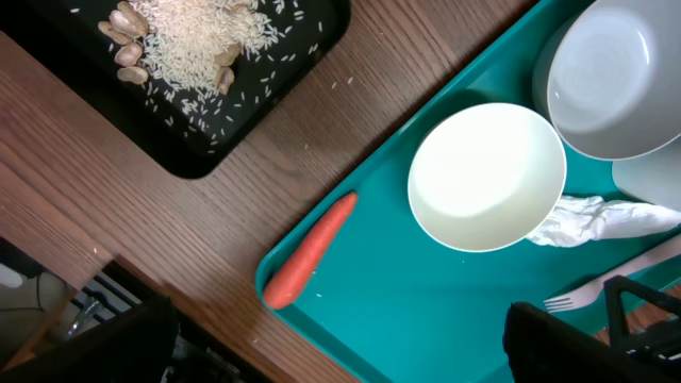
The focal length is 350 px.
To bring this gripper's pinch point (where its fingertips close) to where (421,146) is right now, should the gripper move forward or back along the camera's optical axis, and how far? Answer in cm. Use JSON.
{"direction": "forward", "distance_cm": 15.6}

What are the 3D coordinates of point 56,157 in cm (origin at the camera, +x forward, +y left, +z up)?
(30.3, 25.3, 3.1)

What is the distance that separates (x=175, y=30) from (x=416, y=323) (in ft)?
1.149

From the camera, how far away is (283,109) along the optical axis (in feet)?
0.952

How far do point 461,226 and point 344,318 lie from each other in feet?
0.521

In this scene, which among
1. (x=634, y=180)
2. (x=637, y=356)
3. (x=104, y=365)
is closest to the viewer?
(x=104, y=365)

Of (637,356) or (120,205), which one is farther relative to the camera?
(120,205)

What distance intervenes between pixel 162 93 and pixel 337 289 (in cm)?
24.0

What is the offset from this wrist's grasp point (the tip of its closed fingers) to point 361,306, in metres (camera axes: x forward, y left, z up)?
(0.264, -0.021, -0.085)

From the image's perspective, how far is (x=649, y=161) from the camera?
272mm

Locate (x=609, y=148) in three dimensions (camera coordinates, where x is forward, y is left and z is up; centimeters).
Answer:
(26.9, -21.0, 3.5)

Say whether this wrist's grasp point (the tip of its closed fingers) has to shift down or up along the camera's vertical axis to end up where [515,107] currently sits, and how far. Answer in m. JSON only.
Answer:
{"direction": "up", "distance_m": 0.094}

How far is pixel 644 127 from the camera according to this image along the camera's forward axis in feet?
0.875

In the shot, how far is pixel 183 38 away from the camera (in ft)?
0.857

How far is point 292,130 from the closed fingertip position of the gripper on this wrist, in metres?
0.223

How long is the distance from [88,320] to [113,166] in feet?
0.513

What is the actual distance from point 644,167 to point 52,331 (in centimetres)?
55.5

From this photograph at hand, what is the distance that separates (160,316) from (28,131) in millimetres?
315

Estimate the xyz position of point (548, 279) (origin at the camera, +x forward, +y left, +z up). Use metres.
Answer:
(0.347, -0.208, -0.088)

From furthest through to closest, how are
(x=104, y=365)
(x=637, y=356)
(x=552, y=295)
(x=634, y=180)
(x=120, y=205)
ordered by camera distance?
1. (x=552, y=295)
2. (x=120, y=205)
3. (x=634, y=180)
4. (x=637, y=356)
5. (x=104, y=365)

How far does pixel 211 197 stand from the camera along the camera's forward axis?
31.8 cm

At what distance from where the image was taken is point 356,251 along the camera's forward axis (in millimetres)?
336

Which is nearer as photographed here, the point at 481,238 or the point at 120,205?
the point at 481,238

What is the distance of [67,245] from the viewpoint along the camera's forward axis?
0.333 m

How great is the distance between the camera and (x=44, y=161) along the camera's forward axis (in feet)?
0.996

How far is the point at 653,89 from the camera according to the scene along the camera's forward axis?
0.271m

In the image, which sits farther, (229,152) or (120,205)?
(120,205)
